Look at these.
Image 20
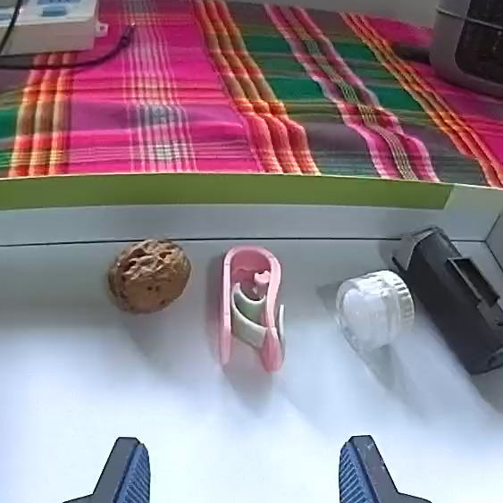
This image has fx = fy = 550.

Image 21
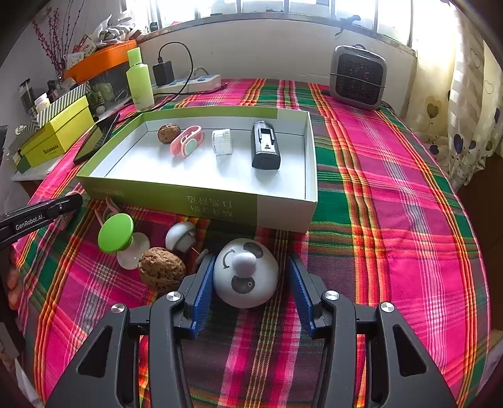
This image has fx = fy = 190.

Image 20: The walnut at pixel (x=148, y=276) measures 30 millimetres across.
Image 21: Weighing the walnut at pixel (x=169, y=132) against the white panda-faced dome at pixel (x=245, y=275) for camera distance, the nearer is the white panda-faced dome.
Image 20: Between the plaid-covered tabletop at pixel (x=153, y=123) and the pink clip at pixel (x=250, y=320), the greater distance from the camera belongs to the plaid-covered tabletop.
